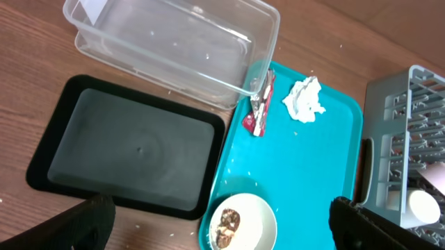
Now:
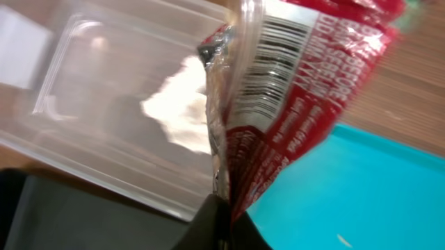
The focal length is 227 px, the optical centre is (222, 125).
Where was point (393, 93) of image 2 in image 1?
[312, 60]
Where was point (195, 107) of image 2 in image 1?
[211, 55]
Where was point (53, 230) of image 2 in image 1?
[102, 134]
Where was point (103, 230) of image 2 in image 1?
[145, 133]
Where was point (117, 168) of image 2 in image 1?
[155, 90]
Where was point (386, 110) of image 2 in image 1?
[310, 68]
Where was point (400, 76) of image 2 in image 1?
[314, 52]
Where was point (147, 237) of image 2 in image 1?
[179, 136]
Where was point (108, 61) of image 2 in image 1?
[148, 19]
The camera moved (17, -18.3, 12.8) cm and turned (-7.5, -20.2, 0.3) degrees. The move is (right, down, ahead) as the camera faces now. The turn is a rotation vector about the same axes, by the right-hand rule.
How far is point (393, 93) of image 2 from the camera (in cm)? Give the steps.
Same point in image 1: (312, 60)
Lens distortion: small
Corrected for the turn = (312, 60) rotated by (7.5, 20.2, -0.3) degrees = (434, 3)
Shift in y = 3 - 93 = -90 px
Pixels from centre = 3 - 125 = -122 px
Depth = (focal length * move down - pixels from centre * move ahead) / shift = (227 * (-18.3) - (-122) * 12.8) / (-90) = (-4154.1 - (-1561.6)) / (-90) = -2592.5 / (-90) = 28.8 cm
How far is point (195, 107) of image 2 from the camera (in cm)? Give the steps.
Same point in image 1: (211, 55)
Lens distortion: small
Corrected for the turn = (211, 55) rotated by (7.5, 20.2, -0.3) degrees = (294, 16)
Shift in x = 294 - 195 = 99 px
Pixels from centre = 294 - 222 = 72 px
Depth = (focal length * move right - pixels from centre * move ahead) / shift = (227 * 17 - 72 * 12.8) / 99 = (3859 - 921.6) / 99 = 2937.4 / 99 = 29.7 cm
